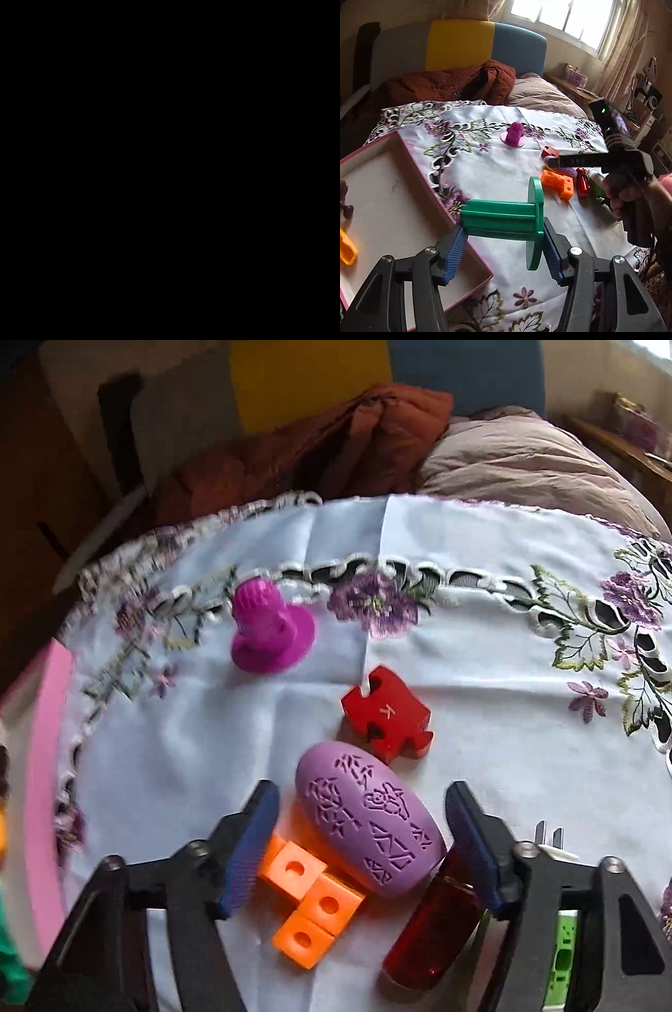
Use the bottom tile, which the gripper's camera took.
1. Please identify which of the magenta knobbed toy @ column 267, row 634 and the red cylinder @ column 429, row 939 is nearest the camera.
the red cylinder
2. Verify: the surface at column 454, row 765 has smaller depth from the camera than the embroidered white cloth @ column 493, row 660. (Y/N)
Y
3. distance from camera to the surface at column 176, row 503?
50 centimeters
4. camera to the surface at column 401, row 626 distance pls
19 centimeters
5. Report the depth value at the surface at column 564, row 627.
16 centimeters
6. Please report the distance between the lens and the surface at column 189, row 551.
29 centimeters
